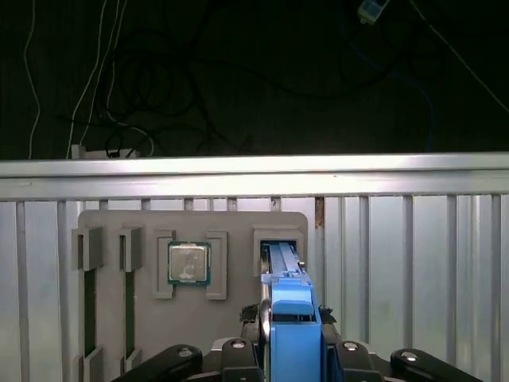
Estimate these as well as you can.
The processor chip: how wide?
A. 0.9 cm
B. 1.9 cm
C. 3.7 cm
C

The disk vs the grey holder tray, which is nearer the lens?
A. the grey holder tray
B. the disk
B

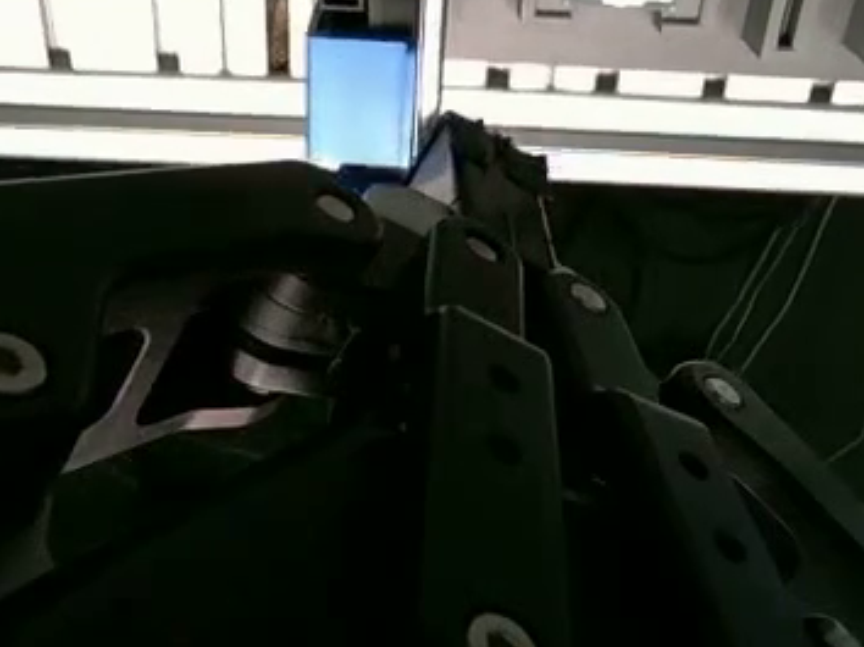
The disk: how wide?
2.0 cm

